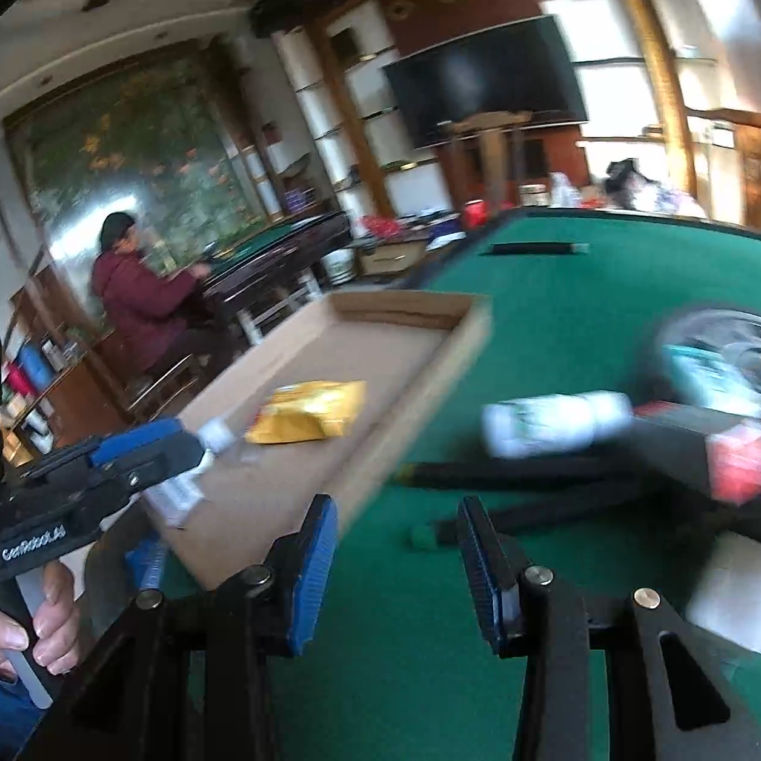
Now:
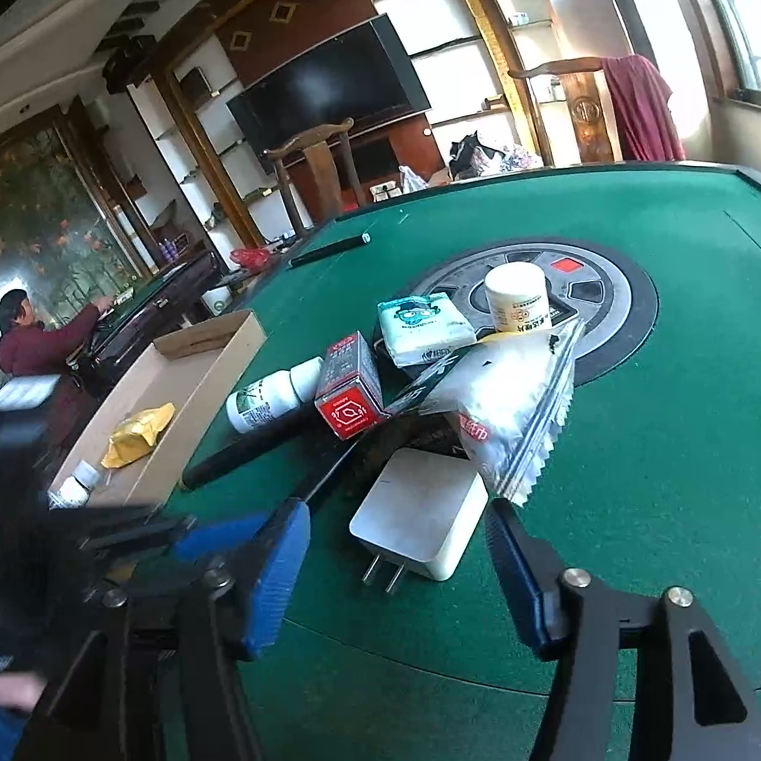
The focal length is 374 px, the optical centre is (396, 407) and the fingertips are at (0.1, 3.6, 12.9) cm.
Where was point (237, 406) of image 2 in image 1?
[511, 427]
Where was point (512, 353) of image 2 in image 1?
out of view
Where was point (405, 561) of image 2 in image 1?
[738, 659]
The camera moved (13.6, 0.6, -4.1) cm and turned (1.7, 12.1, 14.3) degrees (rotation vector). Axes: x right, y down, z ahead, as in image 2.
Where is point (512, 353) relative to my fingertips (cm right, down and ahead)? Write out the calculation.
Same point in image 1: out of view, so can't triangulate
Estimated depth ≈ 14.4 cm
Right of the camera ≈ 4.7 cm
Down from the camera ≈ -2.2 cm
Offset = (right, down, depth) − fingertips = (4.7, -2.2, 14.4) − (0.1, 3.6, 12.9) = (4.6, -5.8, 1.5) cm
Between the fingers? no
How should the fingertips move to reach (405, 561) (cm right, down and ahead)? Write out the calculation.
Same point in image 1: (738, 659)
Lens distortion: too large to triangulate
Estimated depth ≈ 14.5 cm
Right of the camera ≈ 0.4 cm
Down from the camera ≈ 6.4 cm
Offset = (right, down, depth) − fingertips = (0.4, 6.4, 14.5) − (0.1, 3.6, 12.9) = (0.3, 2.8, 1.6) cm
Between the fingers? no
